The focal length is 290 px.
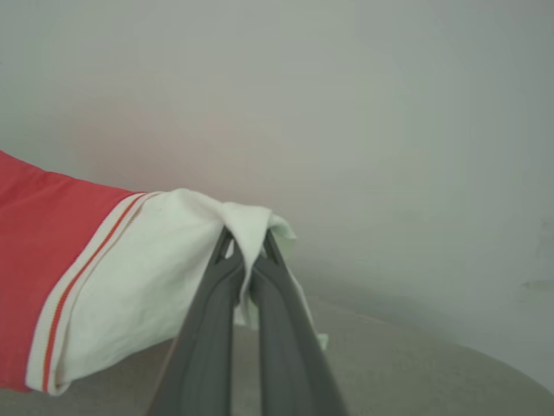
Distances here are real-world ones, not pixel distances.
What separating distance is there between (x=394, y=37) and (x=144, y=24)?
288 mm

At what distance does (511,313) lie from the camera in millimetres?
471

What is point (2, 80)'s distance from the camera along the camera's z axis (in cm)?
39.9

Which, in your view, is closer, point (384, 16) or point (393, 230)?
point (384, 16)

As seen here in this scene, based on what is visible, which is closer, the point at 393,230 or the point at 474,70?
the point at 474,70

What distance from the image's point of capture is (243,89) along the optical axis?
1.152 ft

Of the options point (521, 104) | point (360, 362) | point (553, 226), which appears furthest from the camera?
point (553, 226)

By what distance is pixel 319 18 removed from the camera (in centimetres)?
29.9

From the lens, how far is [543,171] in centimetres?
34.6

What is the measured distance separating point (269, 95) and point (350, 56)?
9.9 centimetres

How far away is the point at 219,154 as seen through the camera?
0.407 metres

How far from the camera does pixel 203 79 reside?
0.351 metres

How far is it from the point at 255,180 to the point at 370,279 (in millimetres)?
252

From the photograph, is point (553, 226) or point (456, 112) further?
point (553, 226)

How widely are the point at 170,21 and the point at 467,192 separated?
421 millimetres

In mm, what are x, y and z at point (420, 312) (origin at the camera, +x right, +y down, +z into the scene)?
(242, 178, 507)

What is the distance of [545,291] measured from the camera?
0.438 m

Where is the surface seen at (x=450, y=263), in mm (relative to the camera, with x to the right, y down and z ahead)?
(252, 80, 440)

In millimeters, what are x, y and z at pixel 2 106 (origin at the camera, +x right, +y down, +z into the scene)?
(-479, -178, 426)

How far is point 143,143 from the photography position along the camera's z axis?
417mm

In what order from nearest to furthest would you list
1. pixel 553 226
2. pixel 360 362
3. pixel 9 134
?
pixel 360 362 < pixel 553 226 < pixel 9 134

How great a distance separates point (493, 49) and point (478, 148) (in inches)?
4.13

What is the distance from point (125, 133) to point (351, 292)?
1.506 ft
